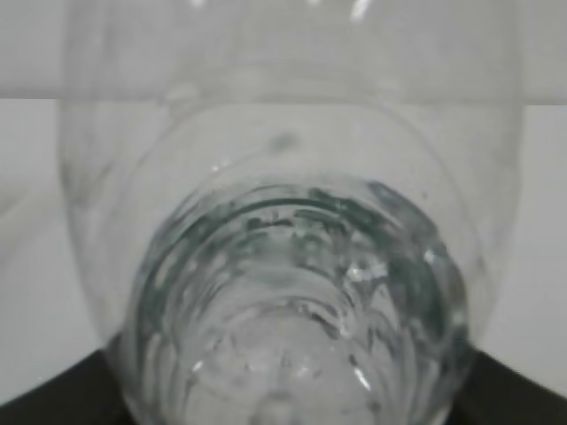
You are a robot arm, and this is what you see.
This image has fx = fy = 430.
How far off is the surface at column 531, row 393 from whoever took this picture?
2.6in.
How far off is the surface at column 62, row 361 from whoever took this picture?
10.3in.
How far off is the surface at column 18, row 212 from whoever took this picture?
15.4in.
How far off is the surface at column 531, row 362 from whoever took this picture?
9.2in.
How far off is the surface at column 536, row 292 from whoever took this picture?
10.7in.
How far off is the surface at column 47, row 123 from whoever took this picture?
21.1in.
